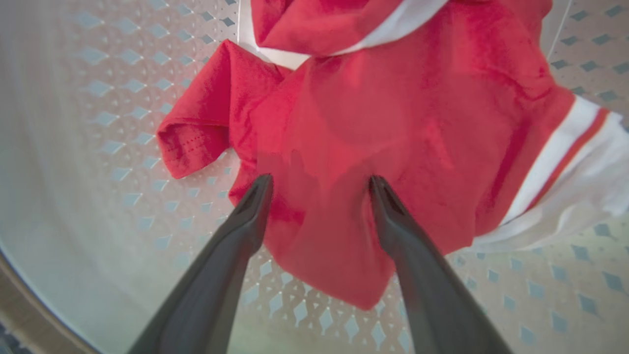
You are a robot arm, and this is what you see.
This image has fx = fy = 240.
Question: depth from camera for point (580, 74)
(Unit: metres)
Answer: 0.12 metres

